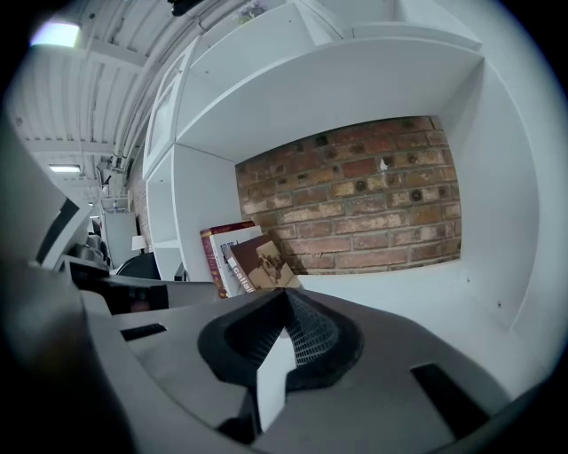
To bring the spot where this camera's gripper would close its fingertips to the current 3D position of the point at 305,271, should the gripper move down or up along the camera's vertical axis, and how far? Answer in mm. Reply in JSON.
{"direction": "down", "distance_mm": 127}

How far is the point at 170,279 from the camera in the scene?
41.6cm

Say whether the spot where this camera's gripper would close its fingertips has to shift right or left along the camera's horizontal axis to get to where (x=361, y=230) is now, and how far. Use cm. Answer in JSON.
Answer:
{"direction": "right", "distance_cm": 25.1}

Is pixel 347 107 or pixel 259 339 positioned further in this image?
pixel 347 107

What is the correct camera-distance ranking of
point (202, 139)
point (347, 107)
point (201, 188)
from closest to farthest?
1. point (347, 107)
2. point (202, 139)
3. point (201, 188)

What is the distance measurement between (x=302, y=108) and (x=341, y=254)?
43.0cm

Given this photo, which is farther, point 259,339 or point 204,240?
point 204,240

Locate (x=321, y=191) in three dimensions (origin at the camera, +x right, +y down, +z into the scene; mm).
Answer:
(123, -106, 432)

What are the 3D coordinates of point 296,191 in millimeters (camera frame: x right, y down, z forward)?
(43, -116, 466)

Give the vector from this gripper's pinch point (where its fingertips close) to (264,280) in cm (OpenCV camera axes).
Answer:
(-4.2, 8.2, 19.7)

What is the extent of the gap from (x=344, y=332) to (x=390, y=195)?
441 mm

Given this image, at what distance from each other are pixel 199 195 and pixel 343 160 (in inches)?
17.44

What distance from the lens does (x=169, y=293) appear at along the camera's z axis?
7.3 centimetres

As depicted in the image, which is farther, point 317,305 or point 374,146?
point 374,146

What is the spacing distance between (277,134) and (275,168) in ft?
0.517

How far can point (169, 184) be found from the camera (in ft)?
1.466

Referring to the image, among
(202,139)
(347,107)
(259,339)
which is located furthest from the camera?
(202,139)

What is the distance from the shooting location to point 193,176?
30.8cm

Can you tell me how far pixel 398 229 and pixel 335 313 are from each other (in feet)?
1.416

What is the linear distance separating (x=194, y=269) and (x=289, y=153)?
472mm

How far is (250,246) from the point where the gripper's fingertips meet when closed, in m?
0.243

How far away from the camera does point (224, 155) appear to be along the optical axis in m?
0.396

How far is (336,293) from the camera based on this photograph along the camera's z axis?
36.1cm

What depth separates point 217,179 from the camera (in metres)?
0.389

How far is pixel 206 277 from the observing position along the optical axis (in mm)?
309

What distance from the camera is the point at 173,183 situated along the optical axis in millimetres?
259

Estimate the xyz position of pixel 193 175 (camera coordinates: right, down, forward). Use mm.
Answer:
(-245, -131, 310)
